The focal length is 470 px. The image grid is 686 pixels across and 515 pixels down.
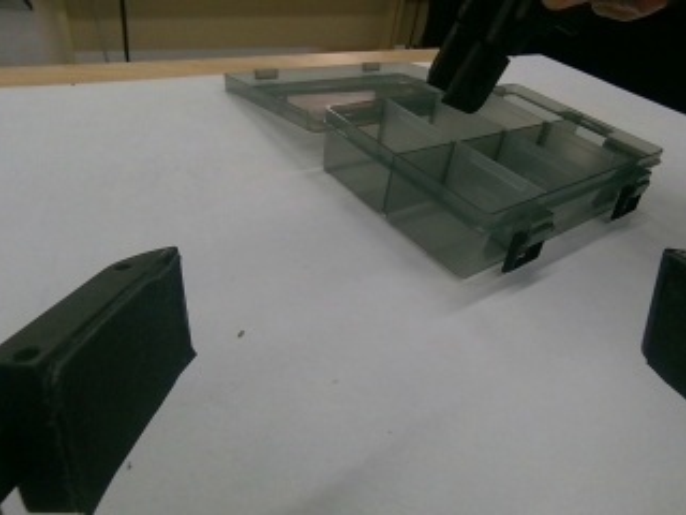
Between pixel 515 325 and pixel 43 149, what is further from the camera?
pixel 43 149

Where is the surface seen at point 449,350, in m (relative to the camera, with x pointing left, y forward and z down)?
(-0.046, 0.199, 0.040)

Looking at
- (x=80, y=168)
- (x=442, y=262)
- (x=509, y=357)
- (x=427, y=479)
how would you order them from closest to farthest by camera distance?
(x=427, y=479), (x=509, y=357), (x=442, y=262), (x=80, y=168)

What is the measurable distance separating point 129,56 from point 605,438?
5.381 feet

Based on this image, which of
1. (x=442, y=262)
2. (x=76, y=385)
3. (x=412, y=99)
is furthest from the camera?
(x=412, y=99)

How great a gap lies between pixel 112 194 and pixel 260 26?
1.58 metres

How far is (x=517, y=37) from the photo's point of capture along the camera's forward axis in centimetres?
26.0

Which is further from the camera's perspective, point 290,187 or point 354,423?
point 290,187

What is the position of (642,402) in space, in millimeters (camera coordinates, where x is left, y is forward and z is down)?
(-128, 191, 62)

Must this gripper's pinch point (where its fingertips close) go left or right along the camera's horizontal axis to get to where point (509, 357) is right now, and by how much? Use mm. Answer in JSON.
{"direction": "right", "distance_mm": 57}

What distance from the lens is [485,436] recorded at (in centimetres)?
16.9

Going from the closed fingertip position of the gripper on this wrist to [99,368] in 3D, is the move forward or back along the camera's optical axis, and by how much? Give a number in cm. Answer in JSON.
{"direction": "back", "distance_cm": 4.3}

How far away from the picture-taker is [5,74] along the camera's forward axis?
39.6 centimetres

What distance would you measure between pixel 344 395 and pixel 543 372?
0.291 feet

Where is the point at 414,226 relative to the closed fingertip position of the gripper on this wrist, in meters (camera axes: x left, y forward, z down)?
(-0.023, 0.138, -0.019)

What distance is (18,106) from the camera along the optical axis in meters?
0.32

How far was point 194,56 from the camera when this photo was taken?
1567 millimetres

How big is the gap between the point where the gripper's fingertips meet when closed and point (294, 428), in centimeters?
8.4

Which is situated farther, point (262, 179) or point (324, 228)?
point (262, 179)

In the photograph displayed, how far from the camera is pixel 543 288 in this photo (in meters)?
0.24

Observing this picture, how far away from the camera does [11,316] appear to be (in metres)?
0.18

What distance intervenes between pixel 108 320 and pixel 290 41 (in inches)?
72.59

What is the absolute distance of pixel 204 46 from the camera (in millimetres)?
1566

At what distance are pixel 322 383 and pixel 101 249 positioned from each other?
0.12 m

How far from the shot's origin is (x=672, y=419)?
18.6cm

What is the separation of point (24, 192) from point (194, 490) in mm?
189

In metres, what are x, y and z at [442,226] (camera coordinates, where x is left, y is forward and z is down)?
(-0.050, 0.231, -0.016)
